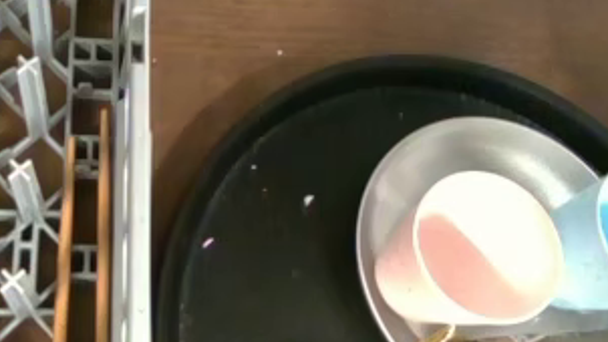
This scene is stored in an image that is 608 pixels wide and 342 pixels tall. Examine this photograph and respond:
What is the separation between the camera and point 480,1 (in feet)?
1.718

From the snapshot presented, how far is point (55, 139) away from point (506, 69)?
326mm

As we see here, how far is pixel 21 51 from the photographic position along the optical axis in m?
0.391

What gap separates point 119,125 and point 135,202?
0.074 m

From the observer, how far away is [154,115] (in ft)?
1.349

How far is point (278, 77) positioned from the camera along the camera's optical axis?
17.67 inches

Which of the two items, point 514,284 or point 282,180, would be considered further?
point 282,180

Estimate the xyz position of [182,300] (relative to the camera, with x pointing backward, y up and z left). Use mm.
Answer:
(-368, -74, 70)

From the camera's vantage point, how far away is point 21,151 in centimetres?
36.2

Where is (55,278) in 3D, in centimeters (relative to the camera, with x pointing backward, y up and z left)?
(-34.2, -5.9, 13.6)

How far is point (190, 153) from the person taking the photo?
40.9 centimetres

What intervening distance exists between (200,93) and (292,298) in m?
0.145

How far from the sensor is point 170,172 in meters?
0.401

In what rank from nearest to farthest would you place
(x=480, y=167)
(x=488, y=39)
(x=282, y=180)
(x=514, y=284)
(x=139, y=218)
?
(x=139, y=218) → (x=514, y=284) → (x=282, y=180) → (x=480, y=167) → (x=488, y=39)

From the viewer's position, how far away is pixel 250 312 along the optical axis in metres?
0.381

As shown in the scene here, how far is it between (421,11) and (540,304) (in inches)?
9.91

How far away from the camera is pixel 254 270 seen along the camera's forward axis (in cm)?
39.0

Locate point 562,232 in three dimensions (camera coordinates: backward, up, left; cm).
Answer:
(-37.3, -3.3, -13.5)

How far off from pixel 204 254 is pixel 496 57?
0.268 m

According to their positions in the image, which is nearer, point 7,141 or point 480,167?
point 7,141

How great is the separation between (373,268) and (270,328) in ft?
0.235

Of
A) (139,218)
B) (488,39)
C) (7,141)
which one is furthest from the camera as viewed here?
(488,39)
